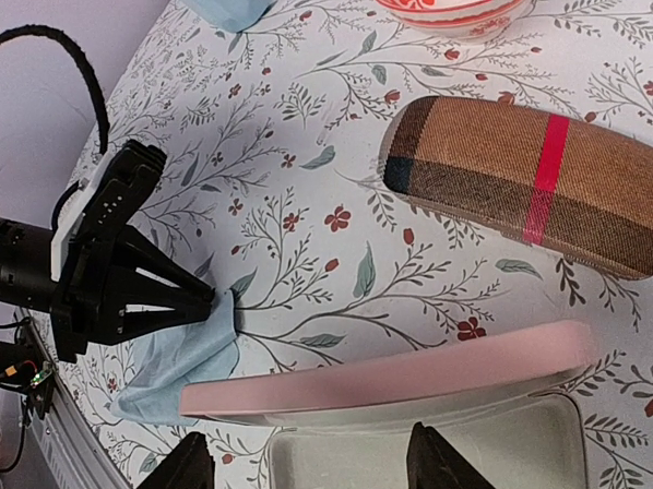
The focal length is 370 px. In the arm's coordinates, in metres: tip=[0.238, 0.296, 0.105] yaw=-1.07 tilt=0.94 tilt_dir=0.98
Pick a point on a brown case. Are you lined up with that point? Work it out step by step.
Brown case: at (561, 183)
Going straight down, the gripper lands at: (402, 423)
Offset right in the picture ≈ 0.088 m
Offset up in the picture ≈ 0.088 m
Picture right, in the arm's axes = (cos(yaw), sin(yaw)) = (cos(-1.07), sin(-1.07)) = (0.480, -0.877)
Picture up, in the arm's axes = (-sin(yaw), cos(yaw)) = (0.877, 0.480)
Move = offset right × picture right + offset up × picture up = 0.088 × (0.480, -0.877) + 0.088 × (0.877, 0.480) = (0.119, -0.035) m
Target = tip + move = (0.238, 0.296) + (0.119, -0.035) = (0.357, 0.261) m
Length of the move = √(0.119² + (-0.035)²) = 0.124 m
Lined up (within 0.02 m)? 0.124 ≥ 0.02, so no
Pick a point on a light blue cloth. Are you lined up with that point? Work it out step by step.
Light blue cloth: at (174, 358)
Going straight down, the gripper lands at: (402, 423)
Offset right in the picture ≈ -0.178 m
Offset up in the picture ≈ 0.042 m
Picture right, in the arm's axes = (cos(yaw), sin(yaw)) = (cos(-1.07), sin(-1.07)) = (0.480, -0.877)
Picture up, in the arm's axes = (-sin(yaw), cos(yaw)) = (0.877, 0.480)
Move = offset right × picture right + offset up × picture up = -0.178 × (0.480, -0.877) + 0.042 × (0.877, 0.480) = (-0.049, 0.176) m
Target = tip + move = (0.238, 0.296) + (-0.049, 0.176) = (0.189, 0.472) m
Length of the move = √((-0.049)² + 0.176²) = 0.183 m
Lined up (within 0.02 m)? 0.183 ≥ 0.02, so no
